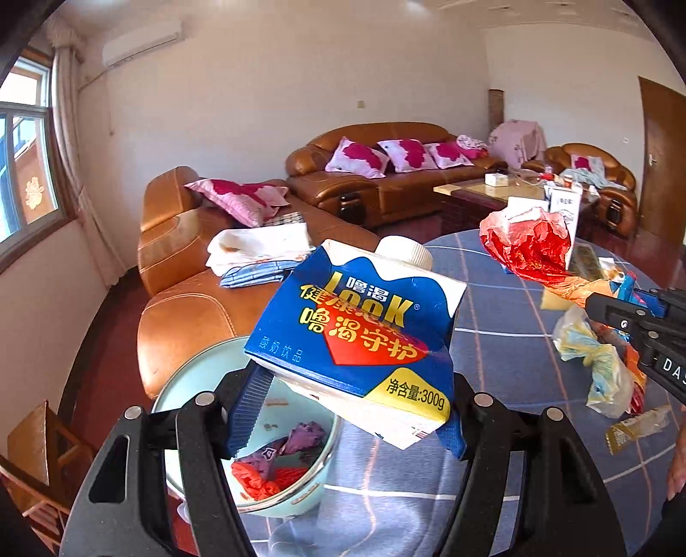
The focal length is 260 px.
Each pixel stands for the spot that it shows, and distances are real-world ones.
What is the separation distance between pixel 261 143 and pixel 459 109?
2823 mm

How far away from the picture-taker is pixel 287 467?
0.32m

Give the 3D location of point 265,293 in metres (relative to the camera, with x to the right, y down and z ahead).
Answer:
(-0.246, 0.036, 0.809)

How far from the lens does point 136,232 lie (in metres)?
1.90

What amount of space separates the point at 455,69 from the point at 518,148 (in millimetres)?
1496

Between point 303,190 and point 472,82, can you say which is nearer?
point 303,190

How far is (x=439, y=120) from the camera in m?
2.88

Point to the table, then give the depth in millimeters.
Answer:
(546, 385), 184 millimeters

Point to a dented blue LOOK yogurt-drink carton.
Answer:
(355, 333)

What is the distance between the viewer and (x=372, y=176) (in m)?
2.00

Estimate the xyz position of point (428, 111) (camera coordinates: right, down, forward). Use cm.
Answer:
(109.2, -219.3, 276.6)

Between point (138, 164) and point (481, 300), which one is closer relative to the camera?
point (481, 300)

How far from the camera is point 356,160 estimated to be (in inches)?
79.44

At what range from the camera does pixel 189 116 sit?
5.743ft

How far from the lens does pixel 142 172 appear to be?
173.6cm

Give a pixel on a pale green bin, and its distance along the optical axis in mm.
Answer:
(180, 385), 265 mm

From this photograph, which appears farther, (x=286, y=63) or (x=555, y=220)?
(x=286, y=63)

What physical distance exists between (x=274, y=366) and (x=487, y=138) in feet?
15.42

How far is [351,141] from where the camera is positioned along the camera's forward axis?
2224 mm

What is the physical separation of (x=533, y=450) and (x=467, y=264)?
350 mm
